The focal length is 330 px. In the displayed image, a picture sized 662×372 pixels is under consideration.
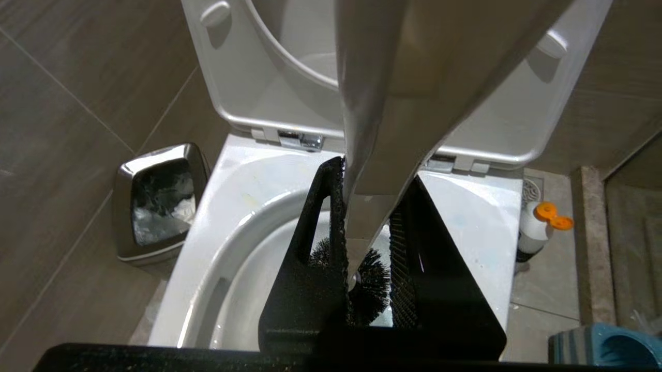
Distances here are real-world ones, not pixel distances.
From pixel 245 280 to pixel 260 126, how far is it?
0.702 ft

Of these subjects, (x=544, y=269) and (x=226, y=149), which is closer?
(x=226, y=149)

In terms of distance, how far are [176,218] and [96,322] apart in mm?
277

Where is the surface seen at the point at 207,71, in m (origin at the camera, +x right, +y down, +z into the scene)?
(-0.148, -0.136, 0.398)

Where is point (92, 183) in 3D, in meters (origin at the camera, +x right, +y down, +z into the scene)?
(-0.442, -0.001, 0.612)

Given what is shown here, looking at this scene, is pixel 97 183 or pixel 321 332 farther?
pixel 97 183

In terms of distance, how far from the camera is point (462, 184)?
409 millimetres

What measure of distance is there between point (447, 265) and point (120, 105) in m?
0.726

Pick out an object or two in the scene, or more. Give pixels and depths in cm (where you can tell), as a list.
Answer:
- blue-and-grey brush holder (600, 352): 51.4 cm
- cleaner (535, 229): 55.1 cm
- toilet brush (366, 77)

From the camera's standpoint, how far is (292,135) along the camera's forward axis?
449 mm

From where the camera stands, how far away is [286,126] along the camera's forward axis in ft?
1.429

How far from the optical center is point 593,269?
68.1 centimetres

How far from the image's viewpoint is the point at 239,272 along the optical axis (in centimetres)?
45.7

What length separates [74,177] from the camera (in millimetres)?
578

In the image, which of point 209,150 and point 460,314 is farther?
point 209,150

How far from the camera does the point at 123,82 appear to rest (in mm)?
635

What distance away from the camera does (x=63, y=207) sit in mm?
570

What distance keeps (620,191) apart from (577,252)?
0.589 ft
